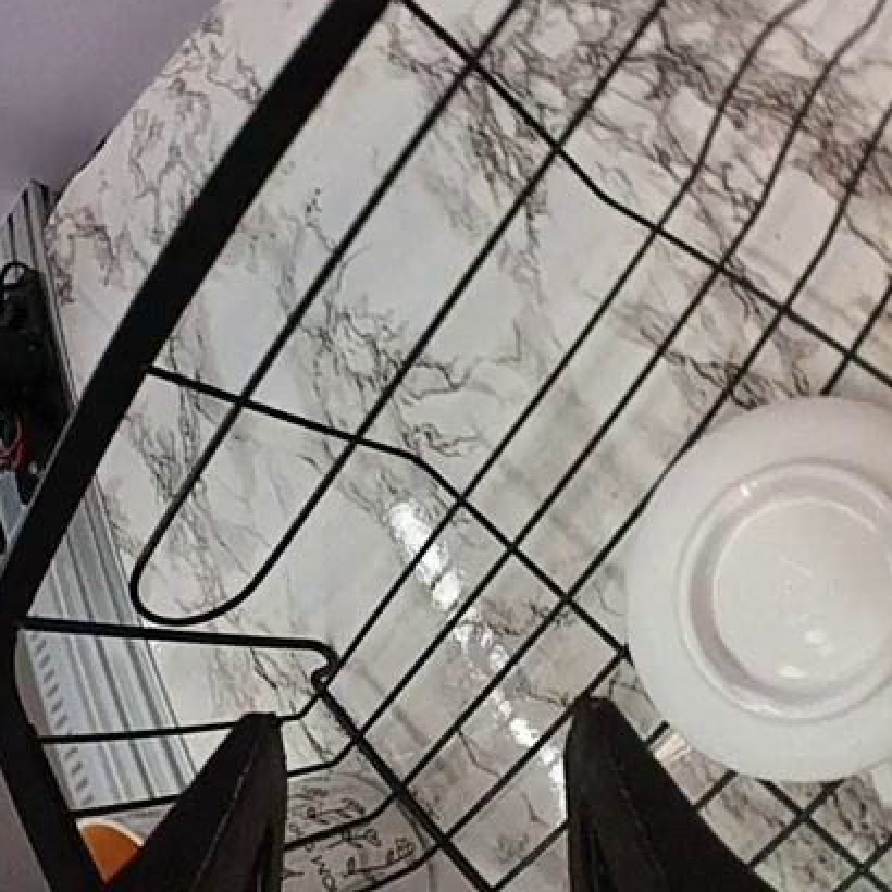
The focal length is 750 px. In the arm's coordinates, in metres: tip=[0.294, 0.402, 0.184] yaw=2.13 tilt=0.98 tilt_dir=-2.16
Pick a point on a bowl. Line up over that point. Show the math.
Bowl: at (810, 586)
Spot straight below the gripper: (678, 678)
Offset right in the picture ≈ 0.048 m
Offset up in the picture ≈ 0.021 m
Picture right, in the arm's axes = (cos(yaw), sin(yaw)) = (cos(2.13), sin(2.13)) = (-0.531, 0.848)
Picture up, in the arm's axes = (-sin(yaw), cos(yaw)) = (-0.848, -0.531)
Move = offset right × picture right + offset up × picture up = 0.048 × (-0.531, 0.848) + 0.021 × (-0.848, -0.531) = (-0.043, 0.030) m
Goal = tip + move = (0.294, 0.402) + (-0.043, 0.030) = (0.251, 0.432) m
Distance to move = √((-0.043)² + 0.030²) = 0.052 m
Lined up already (within 0.02 m)? 0.052 ≥ 0.02, so no
